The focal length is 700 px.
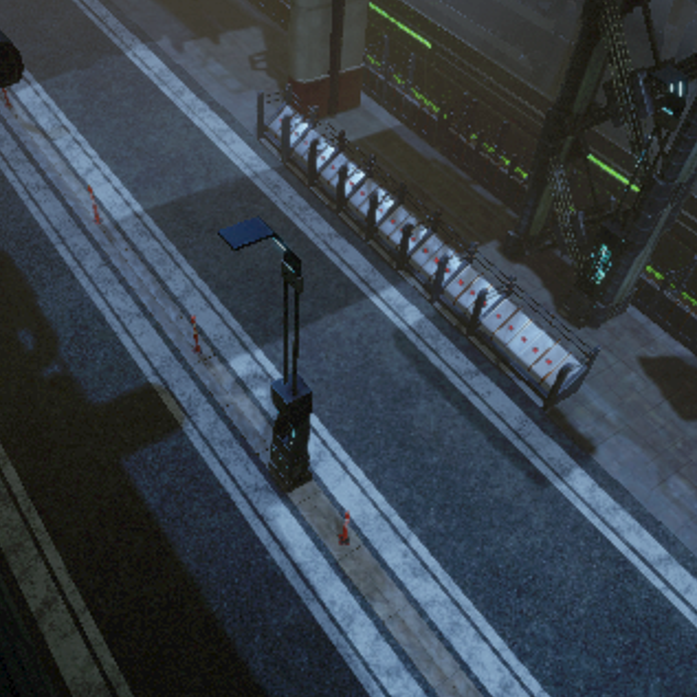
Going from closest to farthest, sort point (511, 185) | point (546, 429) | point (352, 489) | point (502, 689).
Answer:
point (502, 689) < point (352, 489) < point (546, 429) < point (511, 185)

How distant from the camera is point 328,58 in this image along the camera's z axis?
754 inches

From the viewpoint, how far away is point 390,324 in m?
15.2

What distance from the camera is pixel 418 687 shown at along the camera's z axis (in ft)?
33.1

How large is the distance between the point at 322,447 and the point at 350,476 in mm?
795

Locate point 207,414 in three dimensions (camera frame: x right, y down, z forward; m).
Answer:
(-2.65, 1.30, 13.17)

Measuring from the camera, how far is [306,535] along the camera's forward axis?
11655mm

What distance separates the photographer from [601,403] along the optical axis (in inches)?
557

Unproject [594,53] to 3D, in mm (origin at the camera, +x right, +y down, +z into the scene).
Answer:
(4520, -5326, 13519)

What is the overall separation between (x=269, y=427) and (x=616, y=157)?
10.4 metres

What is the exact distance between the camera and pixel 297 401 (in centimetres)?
1047

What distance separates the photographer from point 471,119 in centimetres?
1951

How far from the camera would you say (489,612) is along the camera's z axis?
11.0 meters

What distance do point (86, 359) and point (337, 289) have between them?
17.9 ft

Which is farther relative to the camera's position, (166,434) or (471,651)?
(166,434)

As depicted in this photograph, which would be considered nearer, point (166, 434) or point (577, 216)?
point (166, 434)

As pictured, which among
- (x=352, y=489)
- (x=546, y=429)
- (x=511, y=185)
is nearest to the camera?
(x=352, y=489)

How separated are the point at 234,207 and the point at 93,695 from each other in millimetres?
11378

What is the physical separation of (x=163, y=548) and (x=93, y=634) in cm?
166

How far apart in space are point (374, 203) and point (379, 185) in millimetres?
1194

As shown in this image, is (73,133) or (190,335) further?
(73,133)

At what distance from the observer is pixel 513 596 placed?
1117cm

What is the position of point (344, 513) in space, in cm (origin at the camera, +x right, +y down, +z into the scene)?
(-9, 291, 1200)
